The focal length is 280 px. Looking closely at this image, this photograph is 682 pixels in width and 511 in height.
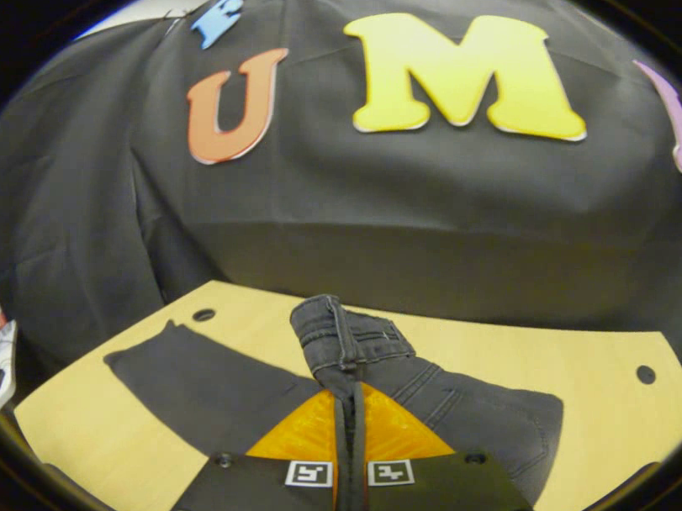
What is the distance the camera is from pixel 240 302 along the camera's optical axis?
720 millimetres

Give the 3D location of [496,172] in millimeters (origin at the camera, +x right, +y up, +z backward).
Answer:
(262, 166, -391)

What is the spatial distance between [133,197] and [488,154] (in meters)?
1.021

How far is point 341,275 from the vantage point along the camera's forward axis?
0.617 metres

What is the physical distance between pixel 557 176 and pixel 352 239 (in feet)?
1.394

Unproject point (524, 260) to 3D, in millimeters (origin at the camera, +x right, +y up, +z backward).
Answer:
(349, -3, -435)

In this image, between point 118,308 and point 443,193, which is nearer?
point 443,193

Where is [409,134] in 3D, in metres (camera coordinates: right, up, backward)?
(0.120, 0.247, -0.432)

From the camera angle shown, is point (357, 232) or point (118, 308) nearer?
point (357, 232)

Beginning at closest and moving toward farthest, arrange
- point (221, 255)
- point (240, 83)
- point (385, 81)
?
point (385, 81) < point (240, 83) < point (221, 255)

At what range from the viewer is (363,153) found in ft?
1.559

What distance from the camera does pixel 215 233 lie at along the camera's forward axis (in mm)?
710

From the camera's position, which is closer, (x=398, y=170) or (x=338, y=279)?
(x=398, y=170)

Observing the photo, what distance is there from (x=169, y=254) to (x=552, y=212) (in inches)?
43.64

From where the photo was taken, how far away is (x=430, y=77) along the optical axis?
0.372 m

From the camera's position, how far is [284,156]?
21.80 inches

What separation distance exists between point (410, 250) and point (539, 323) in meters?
0.369

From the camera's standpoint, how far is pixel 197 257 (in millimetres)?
846

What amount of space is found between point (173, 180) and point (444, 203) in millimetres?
768

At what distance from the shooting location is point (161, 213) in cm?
78.6

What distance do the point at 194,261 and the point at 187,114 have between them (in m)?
0.559

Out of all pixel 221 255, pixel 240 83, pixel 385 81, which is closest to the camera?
pixel 385 81

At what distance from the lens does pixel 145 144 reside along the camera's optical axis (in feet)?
2.244
